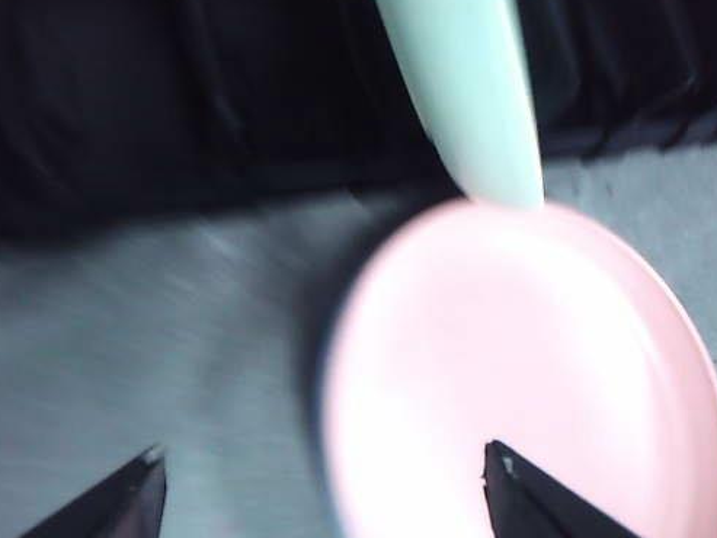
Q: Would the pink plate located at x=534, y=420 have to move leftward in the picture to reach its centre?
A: yes
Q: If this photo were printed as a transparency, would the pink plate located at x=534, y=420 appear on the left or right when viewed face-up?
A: right
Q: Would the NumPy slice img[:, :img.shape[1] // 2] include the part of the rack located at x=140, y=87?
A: yes
